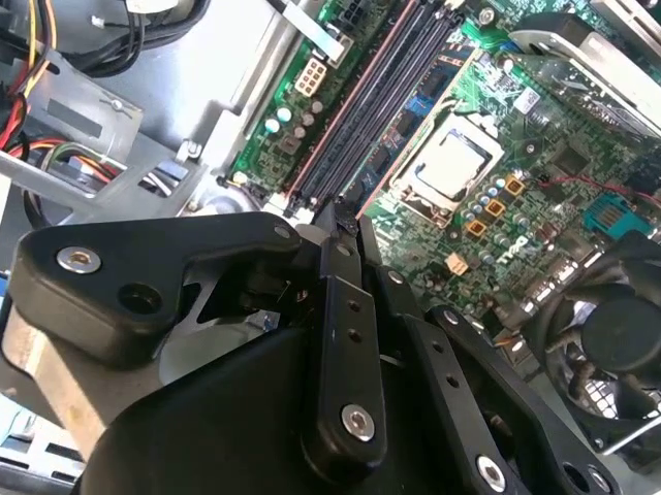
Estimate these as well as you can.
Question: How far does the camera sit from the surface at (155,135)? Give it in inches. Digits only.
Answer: 10.6

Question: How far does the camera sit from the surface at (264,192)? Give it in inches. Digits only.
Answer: 10.7

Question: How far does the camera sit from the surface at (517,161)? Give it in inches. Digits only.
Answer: 10.5

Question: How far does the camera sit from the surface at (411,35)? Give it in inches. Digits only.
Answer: 8.8

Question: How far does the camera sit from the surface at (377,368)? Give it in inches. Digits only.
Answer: 3.0

